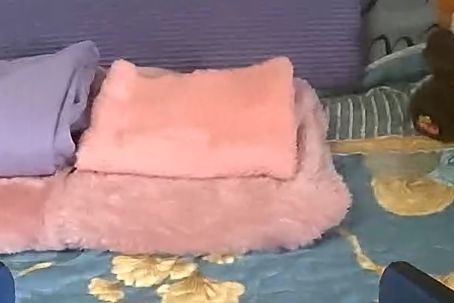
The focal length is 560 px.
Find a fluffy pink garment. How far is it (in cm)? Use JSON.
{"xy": [230, 121], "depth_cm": 47.0}
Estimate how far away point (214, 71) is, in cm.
53.7
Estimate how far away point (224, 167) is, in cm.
44.0
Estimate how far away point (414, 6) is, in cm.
64.5
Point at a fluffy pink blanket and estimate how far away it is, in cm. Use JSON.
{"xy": [82, 210], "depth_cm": 43.5}
